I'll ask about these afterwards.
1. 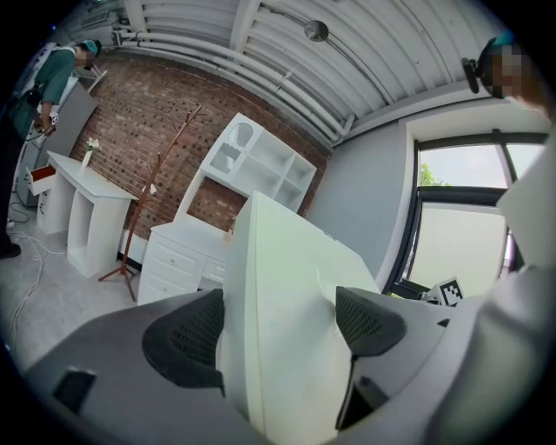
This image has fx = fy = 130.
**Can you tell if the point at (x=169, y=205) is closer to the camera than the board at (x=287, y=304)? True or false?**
false

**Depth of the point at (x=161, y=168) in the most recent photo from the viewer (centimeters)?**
about 106.1 centimetres

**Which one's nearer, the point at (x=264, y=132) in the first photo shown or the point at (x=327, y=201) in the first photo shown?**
the point at (x=264, y=132) in the first photo shown

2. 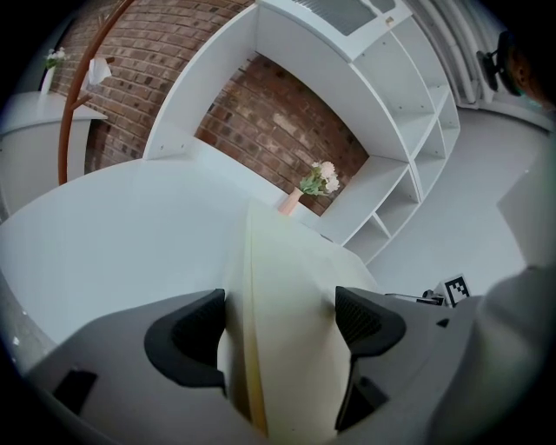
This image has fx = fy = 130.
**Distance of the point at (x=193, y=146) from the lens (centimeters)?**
about 42.0 centimetres

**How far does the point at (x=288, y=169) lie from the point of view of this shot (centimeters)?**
about 61.2 centimetres

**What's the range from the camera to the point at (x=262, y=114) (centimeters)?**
about 46.5 centimetres

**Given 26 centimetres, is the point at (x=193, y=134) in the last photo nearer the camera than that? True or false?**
false

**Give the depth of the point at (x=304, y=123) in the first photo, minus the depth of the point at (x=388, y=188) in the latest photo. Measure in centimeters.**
118.0 centimetres

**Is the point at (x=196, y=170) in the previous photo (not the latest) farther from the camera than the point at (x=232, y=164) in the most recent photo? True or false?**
true

